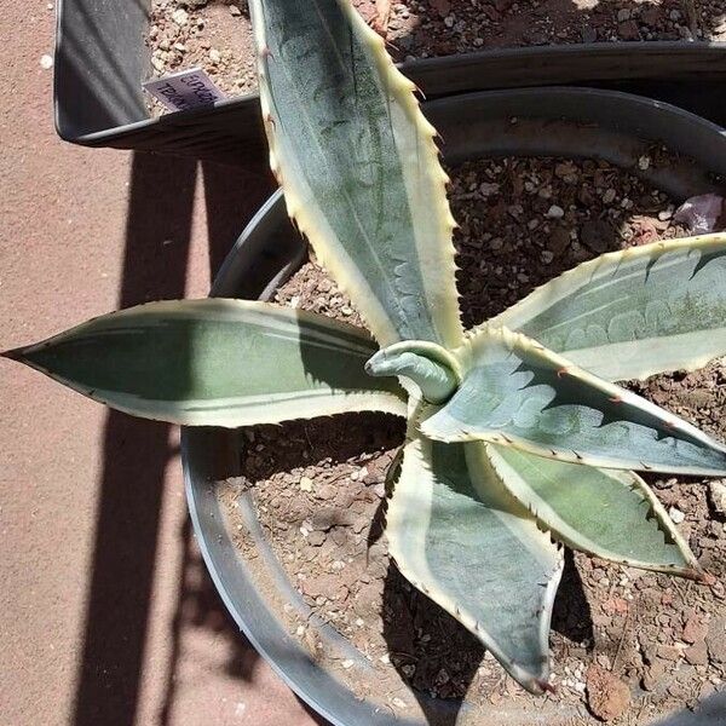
<question>Looking at this photo, what's the depth of the central leaf bud at 419,368?</question>
<answer>Its depth is about 26.1 in.</answer>
<question>Work out which of the variegated agave leaf at 476,553 and the white plant label at 184,90 is closer to the camera.</question>
<answer>The variegated agave leaf, it seems.</answer>
<question>Roughly how far is the white plant label at 184,90 from the variegated agave leaf at 476,553 in the actual scene?</question>
<answer>It comes to 13.2 in.</answer>
<question>Could you tell me how far apart the central leaf bud at 419,368 and the pebble at 606,693 really are?</question>
<answer>About 9.5 in apart.</answer>
